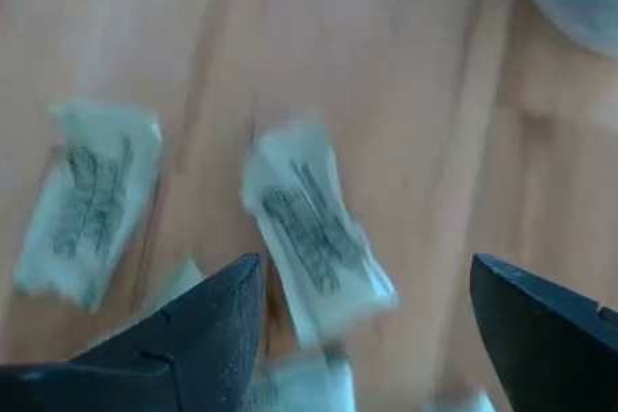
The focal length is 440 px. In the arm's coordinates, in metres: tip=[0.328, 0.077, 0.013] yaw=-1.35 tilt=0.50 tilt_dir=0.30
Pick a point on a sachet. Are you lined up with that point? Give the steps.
Sachet: at (314, 229)
Going straight down, the gripper lands at: (370, 268)
Gap right in the image ≈ -0.017 m
Gap up in the image ≈ 0.012 m
Image right, in the arm's axes = (cos(yaw), sin(yaw)) = (cos(-1.35), sin(-1.35)) = (0.219, -0.976)
Image up, in the arm's axes = (-sin(yaw), cos(yaw)) = (0.976, 0.219)
Move = gap right · image right + gap up · image up = -0.017 · (0.219, -0.976) + 0.012 · (0.976, 0.219) = (0.008, 0.019) m
Target = tip + move = (0.328, 0.077) + (0.008, 0.019) = (0.336, 0.096) m
Length of the move = √(0.008² + 0.019²) = 0.021 m
Lined up (within 0.02 m)? 0.021 ≥ 0.02, so no
